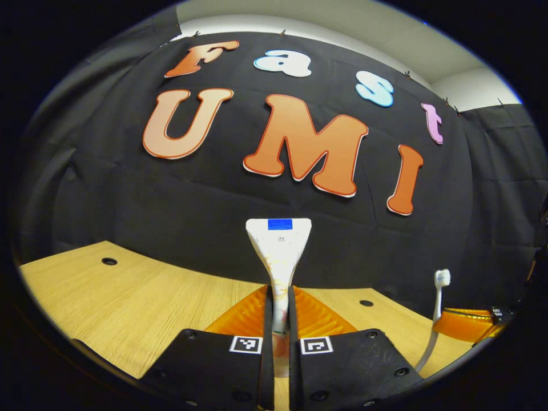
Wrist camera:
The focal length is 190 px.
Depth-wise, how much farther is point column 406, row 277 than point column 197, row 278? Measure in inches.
Depth difference is 4.7 inches.
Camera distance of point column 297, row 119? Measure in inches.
I'd say 21.7 inches.
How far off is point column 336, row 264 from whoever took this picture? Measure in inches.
24.2 inches or so.
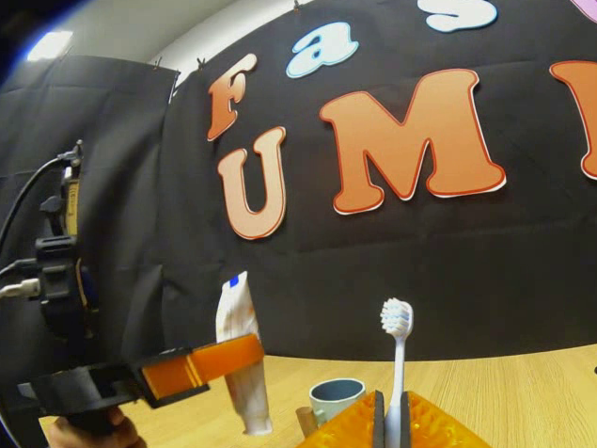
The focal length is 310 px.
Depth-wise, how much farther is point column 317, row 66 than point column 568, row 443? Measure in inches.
Depth difference is 23.1 inches.
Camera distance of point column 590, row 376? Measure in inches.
I'd say 9.5 inches.
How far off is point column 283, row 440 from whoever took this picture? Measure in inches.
12.8 inches or so.
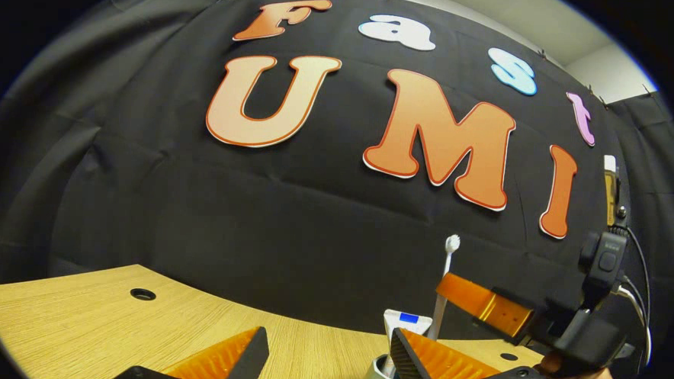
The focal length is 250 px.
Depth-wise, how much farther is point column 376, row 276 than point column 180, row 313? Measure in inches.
Depth difference is 6.4 inches.
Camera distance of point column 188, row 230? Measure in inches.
I'd say 19.9 inches.
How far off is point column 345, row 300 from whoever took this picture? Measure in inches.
19.6 inches or so.
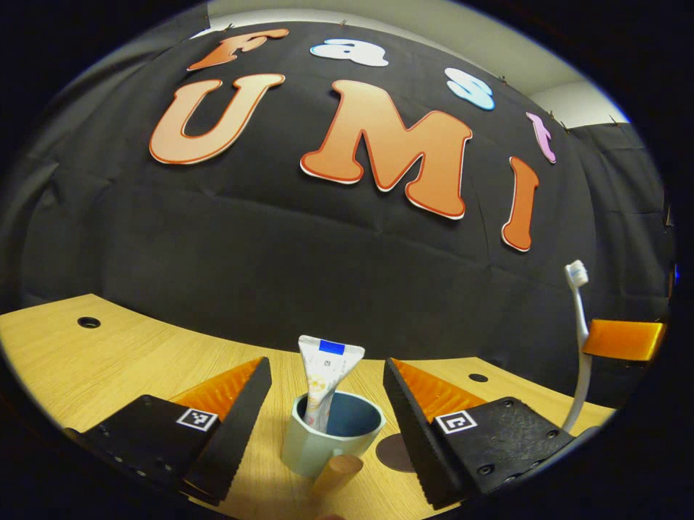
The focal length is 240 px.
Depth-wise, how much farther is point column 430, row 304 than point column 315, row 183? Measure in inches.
Depth difference is 3.7 inches.
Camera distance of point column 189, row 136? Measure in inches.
I'd say 14.3 inches.
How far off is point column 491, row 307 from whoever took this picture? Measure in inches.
22.1 inches or so.
